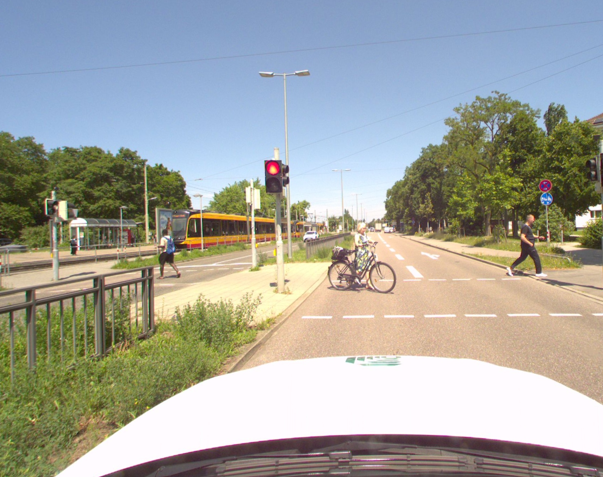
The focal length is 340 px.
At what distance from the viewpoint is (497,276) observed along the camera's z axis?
9.30 m

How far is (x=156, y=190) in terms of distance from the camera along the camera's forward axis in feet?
236

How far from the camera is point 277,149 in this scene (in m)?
8.21

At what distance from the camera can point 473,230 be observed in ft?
130

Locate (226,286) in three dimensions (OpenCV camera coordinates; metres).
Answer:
(-1.81, 1.21, 9.39)

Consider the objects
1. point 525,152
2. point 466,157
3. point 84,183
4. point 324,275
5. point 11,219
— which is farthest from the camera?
point 11,219

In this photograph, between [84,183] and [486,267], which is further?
[84,183]

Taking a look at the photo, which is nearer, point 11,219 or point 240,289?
point 240,289

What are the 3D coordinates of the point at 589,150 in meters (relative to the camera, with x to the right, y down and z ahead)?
(22.56, -6.80, 22.77)

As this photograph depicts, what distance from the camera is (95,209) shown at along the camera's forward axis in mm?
64245

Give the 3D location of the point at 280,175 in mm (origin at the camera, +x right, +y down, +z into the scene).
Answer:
(-386, -1395, 7834)

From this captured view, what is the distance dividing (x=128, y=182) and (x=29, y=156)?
29653 millimetres

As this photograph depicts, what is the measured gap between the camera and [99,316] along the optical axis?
4.41m

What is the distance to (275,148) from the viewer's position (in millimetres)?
8199

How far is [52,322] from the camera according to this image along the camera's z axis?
4.47m

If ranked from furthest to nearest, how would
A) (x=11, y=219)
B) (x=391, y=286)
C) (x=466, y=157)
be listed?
(x=11, y=219), (x=466, y=157), (x=391, y=286)

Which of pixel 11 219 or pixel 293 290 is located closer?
pixel 293 290

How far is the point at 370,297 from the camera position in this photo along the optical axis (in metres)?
7.48

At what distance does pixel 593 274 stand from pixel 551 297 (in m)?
3.37

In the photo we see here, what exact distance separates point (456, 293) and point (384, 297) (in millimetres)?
1686

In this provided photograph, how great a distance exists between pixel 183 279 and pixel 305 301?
7.16 m

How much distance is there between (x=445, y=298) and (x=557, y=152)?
2739 centimetres

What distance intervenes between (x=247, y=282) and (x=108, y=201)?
2162 inches
